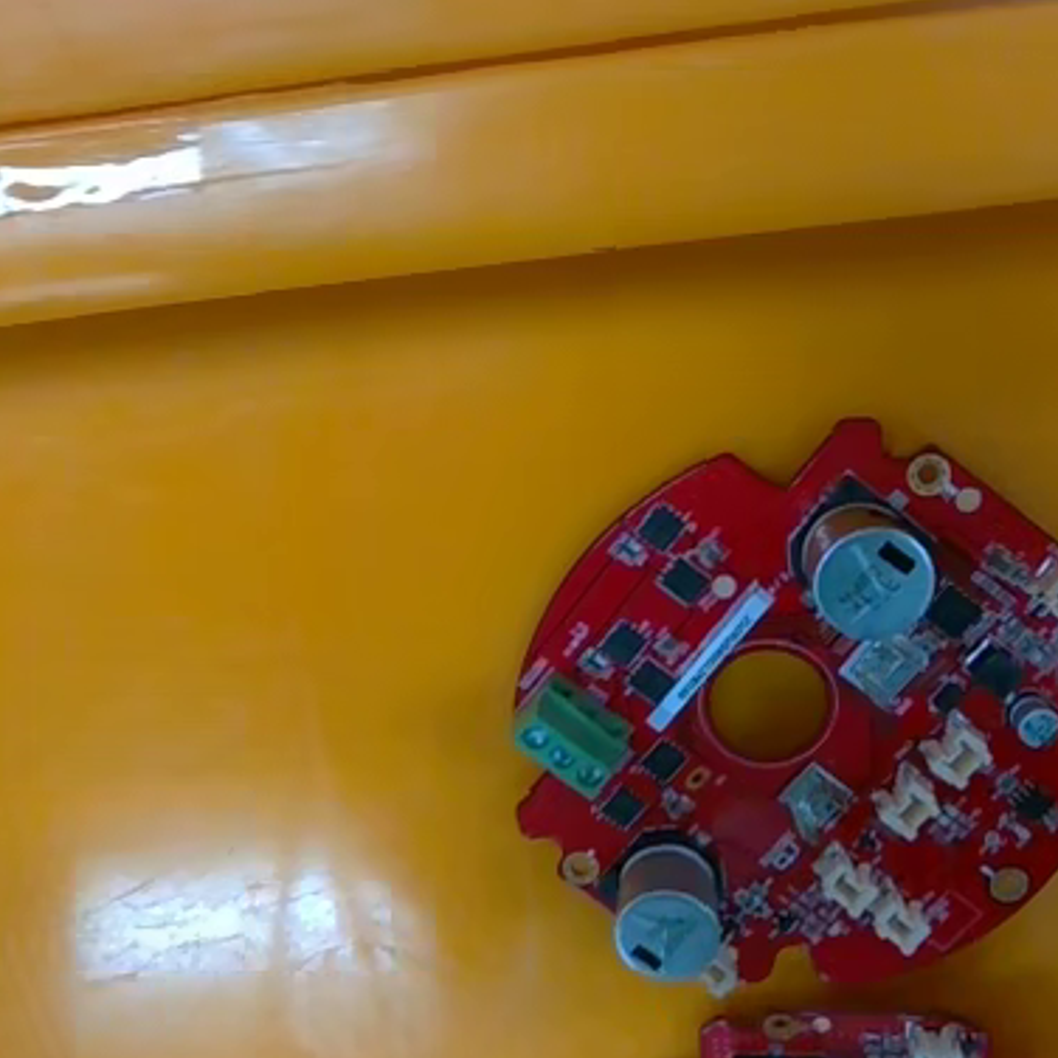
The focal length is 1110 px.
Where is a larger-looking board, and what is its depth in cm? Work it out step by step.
Pixel: (811, 710)
Opposite edges: (584, 891), (1048, 538)
Size in the image = sqrt((1048 - 584)^2 + (891 - 538)^2) = 583 px
Physical size ≈ 9.2 cm
Distance = focal length * physical size / size in the image = 1110 * 9.2 / 583 = 17.5 cm
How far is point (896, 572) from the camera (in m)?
0.15
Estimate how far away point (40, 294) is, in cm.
9.3
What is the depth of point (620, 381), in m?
0.16
